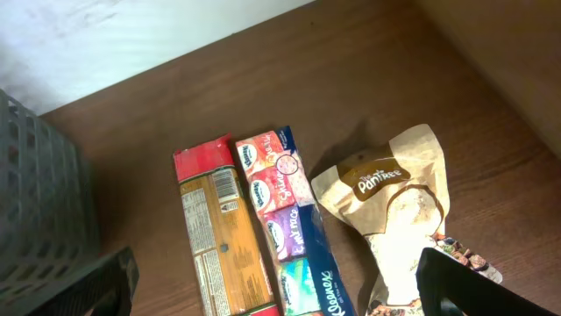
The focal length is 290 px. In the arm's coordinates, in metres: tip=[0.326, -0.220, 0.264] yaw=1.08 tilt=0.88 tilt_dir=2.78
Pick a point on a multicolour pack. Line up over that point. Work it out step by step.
Multicolour pack: at (314, 294)
Going straight down, the gripper lands at: (309, 280)
Offset right in the picture ~ 0.003 m
Offset up in the picture ~ -0.012 m
Picture right, in the arm's axes = (cos(yaw), sin(yaw)) = (cos(1.08), sin(1.08)) = (0.471, 0.882)
Picture up, in the arm's axes = (-sin(yaw), cos(yaw)) = (-0.882, 0.471)
Move = offset right * picture right + offset up * picture up = 0.003 * (0.471, 0.882) + (-0.012) * (-0.882, 0.471) = (0.012, -0.003) m
Target = tip + move = (0.326, -0.220) + (0.012, -0.003) = (0.338, -0.223) m
Distance to move = sqrt(0.012**2 + (-0.003)**2) = 0.012 m
Lined up already (within 0.02 m)? 0.012 < 0.02, so yes
